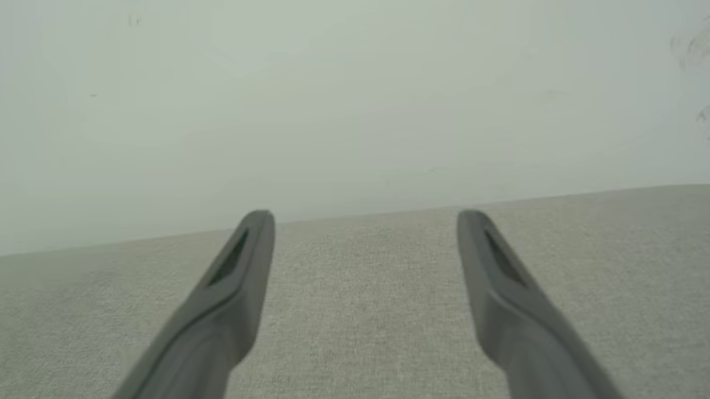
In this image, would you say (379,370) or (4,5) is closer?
(379,370)

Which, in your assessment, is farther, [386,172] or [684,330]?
[386,172]

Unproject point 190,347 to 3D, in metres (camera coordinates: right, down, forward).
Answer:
(-0.026, 0.023, 0.072)

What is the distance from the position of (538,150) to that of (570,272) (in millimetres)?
329

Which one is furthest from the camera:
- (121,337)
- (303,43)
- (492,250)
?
(303,43)

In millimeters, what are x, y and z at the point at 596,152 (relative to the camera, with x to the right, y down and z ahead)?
(333, -66, 628)

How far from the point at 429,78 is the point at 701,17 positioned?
1.115 feet

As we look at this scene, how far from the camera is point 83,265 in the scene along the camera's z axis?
1.683 feet

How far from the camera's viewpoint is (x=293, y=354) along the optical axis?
0.312 meters

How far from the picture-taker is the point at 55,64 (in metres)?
0.679

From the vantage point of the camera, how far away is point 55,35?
0.662 meters

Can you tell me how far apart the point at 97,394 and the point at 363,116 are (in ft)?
1.522

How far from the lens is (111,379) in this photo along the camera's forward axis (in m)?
0.320

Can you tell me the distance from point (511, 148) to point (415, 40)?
200 mm

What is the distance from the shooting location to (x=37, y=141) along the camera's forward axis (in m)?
0.738

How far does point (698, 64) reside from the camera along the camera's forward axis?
56.7cm

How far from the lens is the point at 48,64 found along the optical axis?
0.681 m

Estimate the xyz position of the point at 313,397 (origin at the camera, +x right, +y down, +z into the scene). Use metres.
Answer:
(-0.025, 0.119, 0.275)

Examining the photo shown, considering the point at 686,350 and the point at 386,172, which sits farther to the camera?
the point at 386,172

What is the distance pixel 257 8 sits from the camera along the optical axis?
0.610 m

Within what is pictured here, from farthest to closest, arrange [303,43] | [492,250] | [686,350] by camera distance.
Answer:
[303,43] > [686,350] > [492,250]

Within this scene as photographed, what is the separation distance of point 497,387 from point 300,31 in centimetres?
51.0

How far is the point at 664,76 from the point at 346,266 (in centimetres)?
49.3
